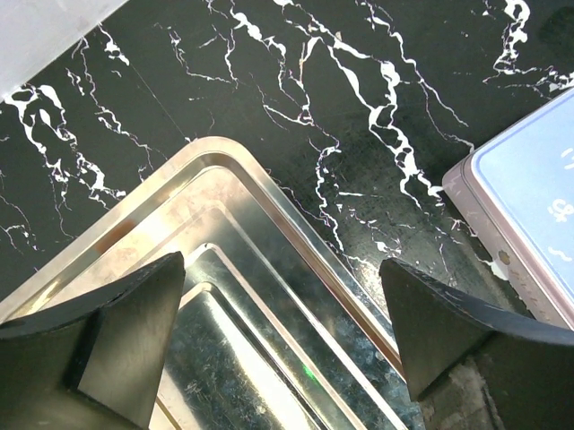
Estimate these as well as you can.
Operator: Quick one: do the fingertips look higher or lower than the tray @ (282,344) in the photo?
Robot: higher
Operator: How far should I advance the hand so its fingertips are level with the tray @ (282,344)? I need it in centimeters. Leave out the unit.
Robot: 1.4
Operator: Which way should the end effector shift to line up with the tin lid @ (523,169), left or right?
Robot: right
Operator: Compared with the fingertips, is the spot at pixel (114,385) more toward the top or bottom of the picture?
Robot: bottom
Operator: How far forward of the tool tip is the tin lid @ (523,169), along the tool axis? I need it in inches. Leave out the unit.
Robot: 2.8
